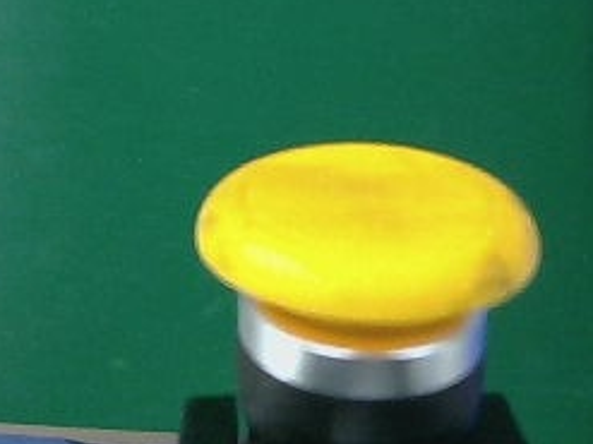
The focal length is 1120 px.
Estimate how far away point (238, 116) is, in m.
0.285
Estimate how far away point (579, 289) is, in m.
0.293
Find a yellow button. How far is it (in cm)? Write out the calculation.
Location: (356, 236)
Edges: (197, 226), (540, 249)
Apparent size = √((540 − 197)² + (249 − 226)²) = 344 px
True size ≈ 4.4 cm
Depth = focal length × true size / apparent size = 1120 × 4.4 / 344 = 14.3 cm
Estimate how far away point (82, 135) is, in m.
0.285
